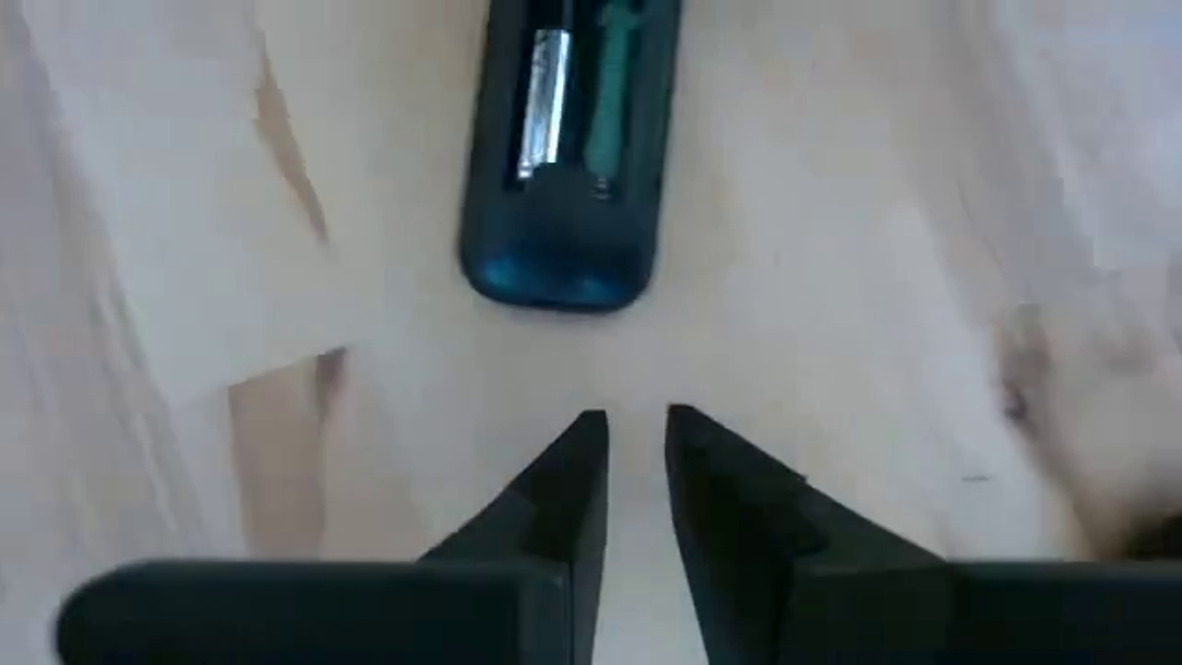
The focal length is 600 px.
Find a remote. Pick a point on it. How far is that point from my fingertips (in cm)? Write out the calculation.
Where the fingertips would meet: pixel (648, 436), depth ~ 10.9 cm
Remote: pixel (562, 185), depth ~ 12.0 cm
Ahead = object depth - fingertip depth = 12.0 - 10.9 = 1.1 cm
Right of the fingertips ~ -1.6 cm
Down from the fingertips ~ -4.8 cm
Distance = sqrt(ahead**2 + right**2 + down**2) = sqrt(1.1**2 + (-1.6)**2 + (-4.8)**2) = 5.2 cm
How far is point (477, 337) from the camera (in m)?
0.129
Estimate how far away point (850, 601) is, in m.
0.048
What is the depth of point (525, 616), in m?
0.035
